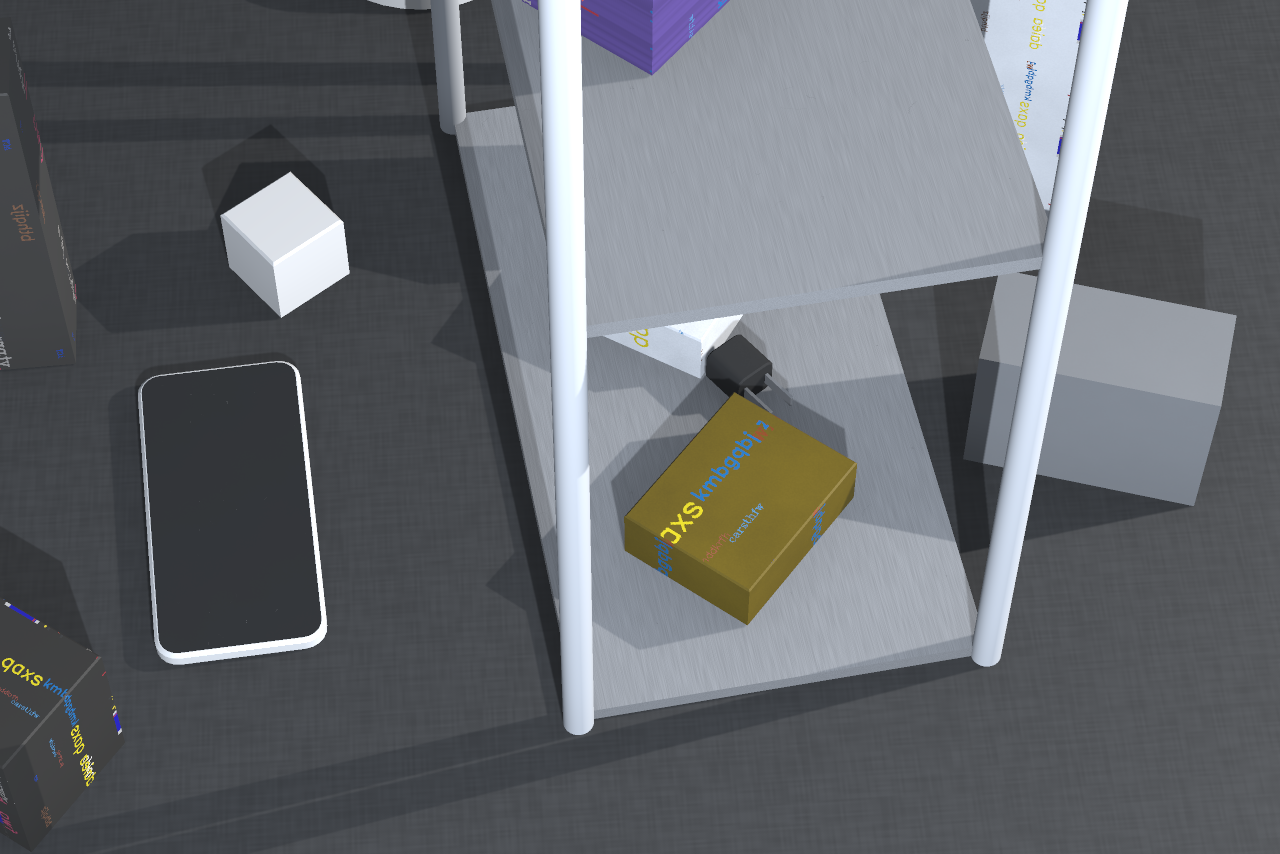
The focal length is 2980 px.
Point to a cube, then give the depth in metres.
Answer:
[285,244], 1.388 metres

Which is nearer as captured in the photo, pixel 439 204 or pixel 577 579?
pixel 577 579

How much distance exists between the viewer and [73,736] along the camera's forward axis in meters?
1.23

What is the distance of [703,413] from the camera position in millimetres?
1374

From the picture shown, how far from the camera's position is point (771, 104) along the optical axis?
1124 mm

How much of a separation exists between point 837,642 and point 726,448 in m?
0.10

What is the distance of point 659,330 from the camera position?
4.500 feet

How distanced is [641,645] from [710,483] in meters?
0.08

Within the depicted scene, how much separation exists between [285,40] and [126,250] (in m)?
0.15

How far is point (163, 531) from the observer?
1333 millimetres

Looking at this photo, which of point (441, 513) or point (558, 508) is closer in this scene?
point (558, 508)

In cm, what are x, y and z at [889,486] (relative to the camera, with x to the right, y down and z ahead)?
(11.3, 2.7, 135.0)

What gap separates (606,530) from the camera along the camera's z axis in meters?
1.34

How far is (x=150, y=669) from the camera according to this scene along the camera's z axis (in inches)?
51.23

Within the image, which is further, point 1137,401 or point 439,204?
point 439,204

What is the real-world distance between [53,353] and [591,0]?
1.278 feet

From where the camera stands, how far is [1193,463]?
132.8 cm

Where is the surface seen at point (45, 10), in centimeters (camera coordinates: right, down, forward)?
(-30.5, -21.4, 153.0)

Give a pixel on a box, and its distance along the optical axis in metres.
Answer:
(740,507), 1.309 metres
